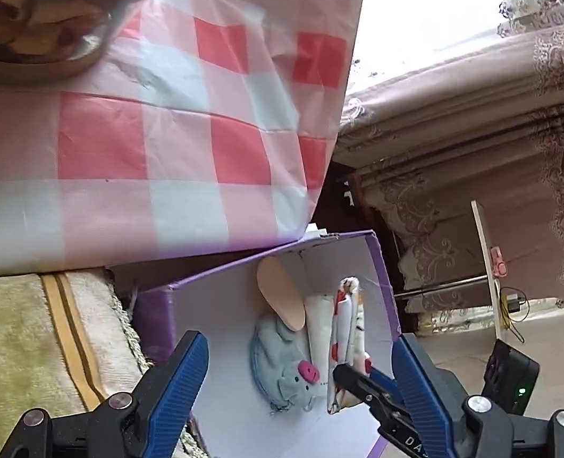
What's the camera's distance to the spot at pixel [61, 47]? Use centimeters. Number only.
Answer: 12.0
Depth ordering question: the spot at pixel [210, 376] in front of the spot at pixel [560, 104] relative to the camera? True or false?
Answer: True
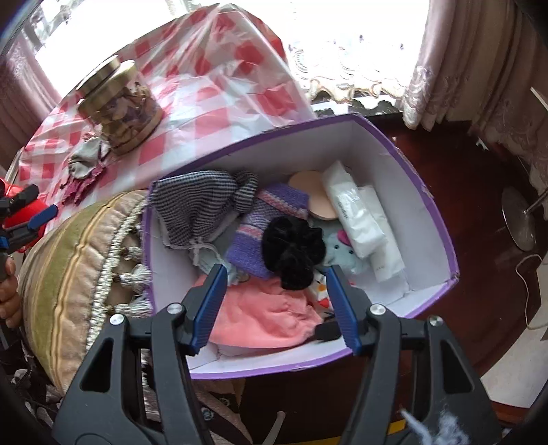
What's the camera's distance to the spot at pixel [256, 140]? Use centimeters. Number only.
Answer: 24.9
Depth ordering question: the spot at pixel [279, 113] in front of the spot at pixel [398, 79] relative to the camera? True or false?
Answer: True
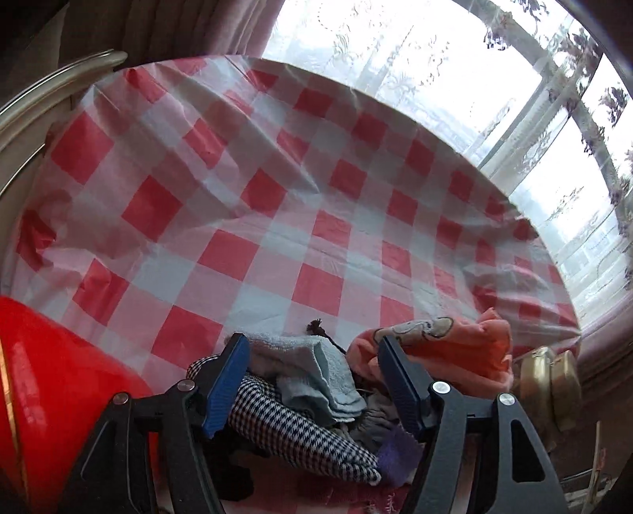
What's the camera's distance to the spot at pixel [370, 242]? Use centimeters. Number only.
Answer: 36.5
Depth ordering question: the spot at pixel [393, 230] in front of the spot at pixel [296, 321] relative to the camera? True or false?
Answer: False
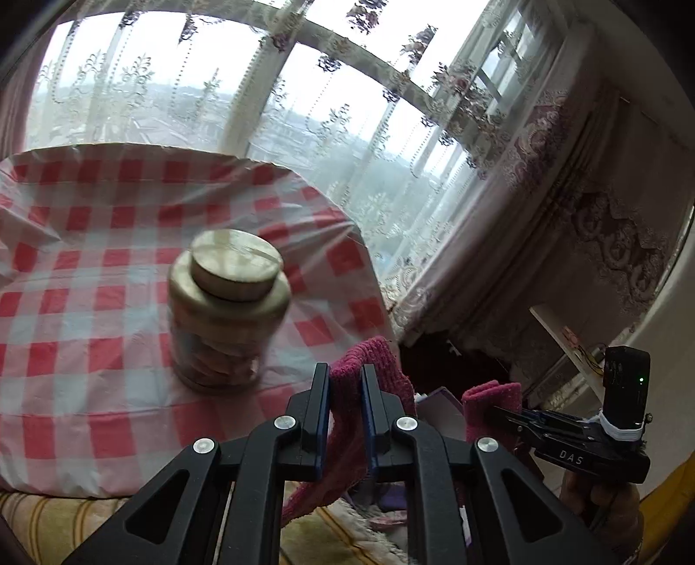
What's the camera's distance to the spot at pixel [348, 514]? Use centimeters. Number only.
Answer: 20.6
Depth ordering question: the spot at pixel [441, 160] in front of the spot at pixel [279, 443] relative to the camera? True or false?
Answer: False
